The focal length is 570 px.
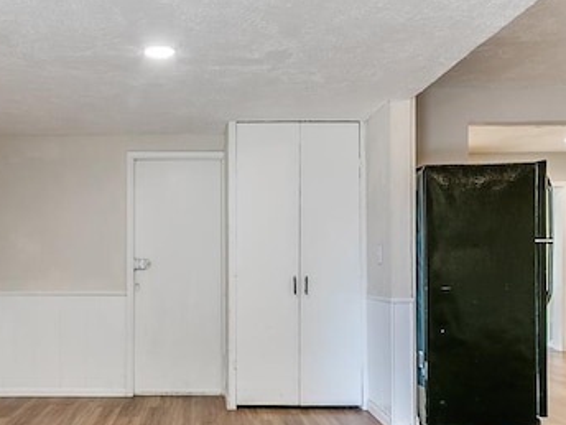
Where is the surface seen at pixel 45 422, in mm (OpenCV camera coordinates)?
(-1618, 1435, 3616)

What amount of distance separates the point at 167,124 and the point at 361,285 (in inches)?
75.6

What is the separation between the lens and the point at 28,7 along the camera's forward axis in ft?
7.42

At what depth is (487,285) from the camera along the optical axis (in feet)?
12.8

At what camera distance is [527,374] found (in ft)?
12.8

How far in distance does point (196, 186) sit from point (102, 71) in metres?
1.82

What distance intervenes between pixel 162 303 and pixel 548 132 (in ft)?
13.9

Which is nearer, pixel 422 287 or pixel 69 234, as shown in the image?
pixel 422 287

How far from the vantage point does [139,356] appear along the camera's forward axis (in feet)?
15.1

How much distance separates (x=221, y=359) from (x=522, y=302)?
224 centimetres

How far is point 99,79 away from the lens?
3.25 m

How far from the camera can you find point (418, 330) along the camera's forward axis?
154 inches

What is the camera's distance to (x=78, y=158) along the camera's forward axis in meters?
4.65

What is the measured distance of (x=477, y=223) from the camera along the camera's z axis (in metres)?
3.95

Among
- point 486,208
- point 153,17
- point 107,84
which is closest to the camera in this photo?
point 153,17

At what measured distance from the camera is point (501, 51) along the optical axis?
3.76 m

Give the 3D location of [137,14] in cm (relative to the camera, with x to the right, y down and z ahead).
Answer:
(-62, -83, 241)

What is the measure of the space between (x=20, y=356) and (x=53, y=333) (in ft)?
1.10

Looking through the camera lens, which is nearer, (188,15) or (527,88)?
(188,15)

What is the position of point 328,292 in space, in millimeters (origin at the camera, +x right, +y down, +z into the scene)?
(323, 604, 4370)

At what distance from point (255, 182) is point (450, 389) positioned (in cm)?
194

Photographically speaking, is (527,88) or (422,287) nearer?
(422,287)

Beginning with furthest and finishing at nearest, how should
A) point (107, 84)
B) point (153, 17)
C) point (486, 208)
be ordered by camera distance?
point (486, 208) → point (107, 84) → point (153, 17)
